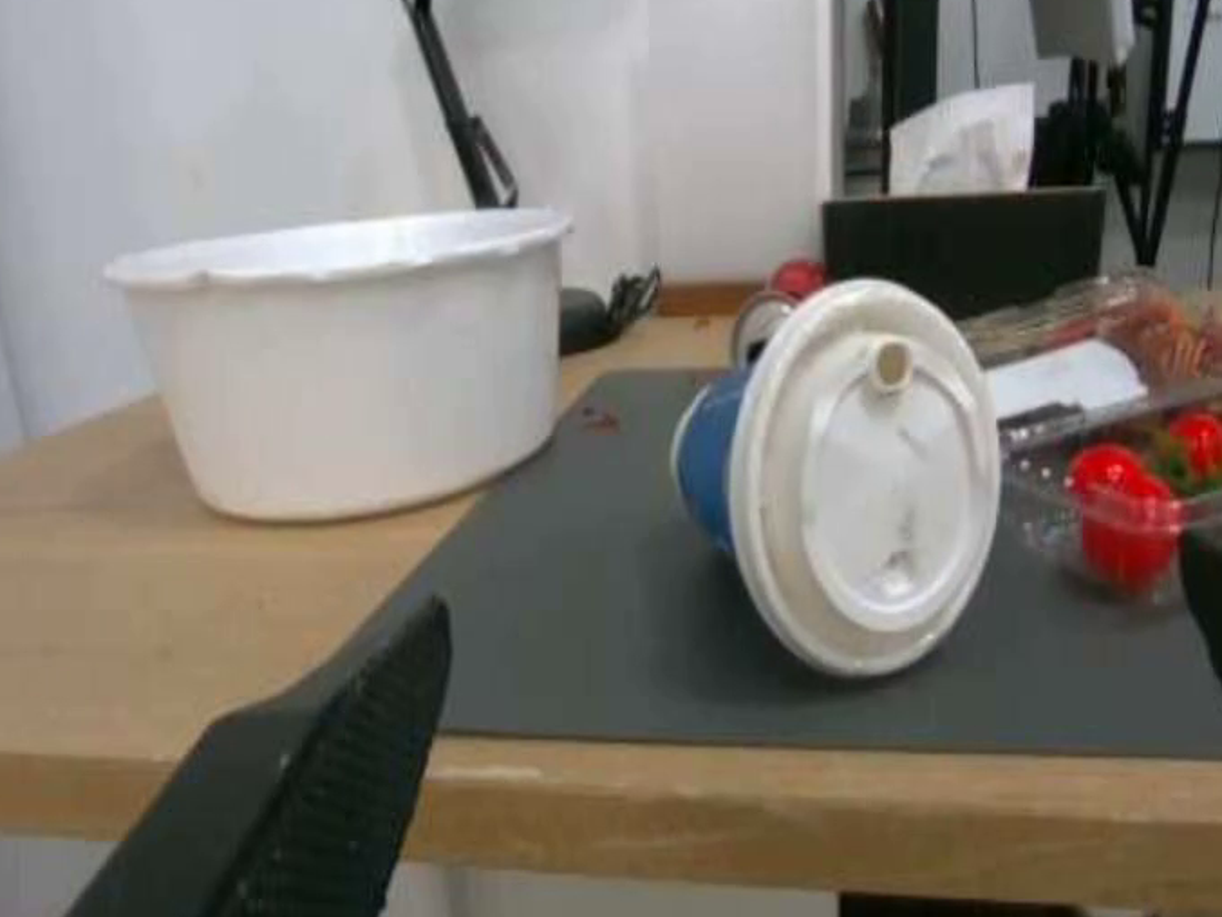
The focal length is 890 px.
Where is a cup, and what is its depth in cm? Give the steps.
Pixel: (845, 472)
Edges: (739, 568), (987, 389)
Apparent size = √((987 − 739)² + (568 − 389)²) = 306 px
Real size ≈ 8.7 cm
Distance from the camera = focal length × real size / apparent size = 890 × 8.7 / 306 = 25.3 cm
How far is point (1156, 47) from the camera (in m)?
2.262
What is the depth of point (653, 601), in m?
0.327
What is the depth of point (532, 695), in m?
0.274
